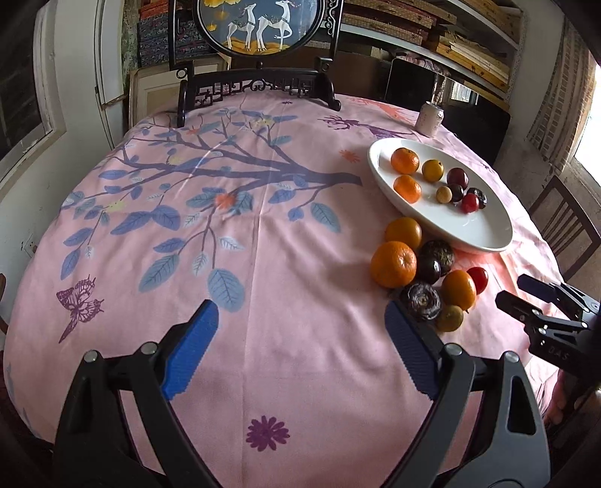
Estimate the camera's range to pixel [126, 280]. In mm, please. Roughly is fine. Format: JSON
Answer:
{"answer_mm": 161}
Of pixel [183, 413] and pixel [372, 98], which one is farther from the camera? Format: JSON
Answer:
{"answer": "pixel [372, 98]"}
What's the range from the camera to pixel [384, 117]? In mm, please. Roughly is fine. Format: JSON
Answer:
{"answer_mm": 537}
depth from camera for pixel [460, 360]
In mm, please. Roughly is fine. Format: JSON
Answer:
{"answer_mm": 59}
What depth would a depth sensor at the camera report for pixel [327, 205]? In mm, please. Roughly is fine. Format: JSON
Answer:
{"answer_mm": 257}
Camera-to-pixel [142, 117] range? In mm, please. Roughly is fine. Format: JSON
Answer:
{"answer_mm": 1001}
